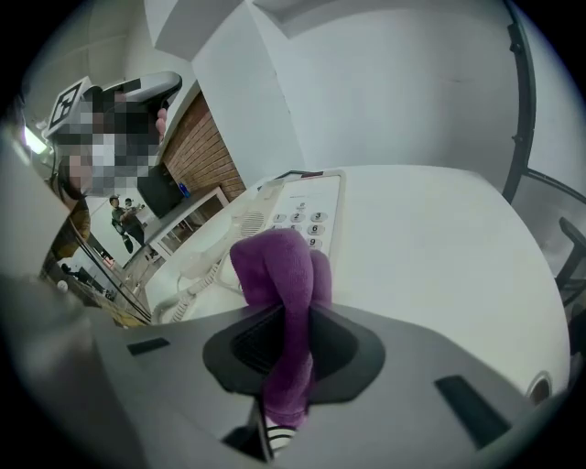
Input: What distance is the cloth seen at <285, 302> from the camera at?
a. 19 cm
b. 2 cm
c. 9 cm
d. 5 cm
Output: c
Input: How far into the scene is pixel <318, 184>, counting from the camera?
a. 84 cm
b. 20 cm
c. 41 cm
Output: b
Input: Find the distance between pixel <308, 235> and the cloth seen at <285, 302>.
a. 4 cm
b. 38 cm
c. 17 cm
d. 8 cm
Output: d
Input: Give me the range from the camera to pixel <308, 235>.
a. 5 cm
b. 3 cm
c. 16 cm
d. 9 cm
Output: c
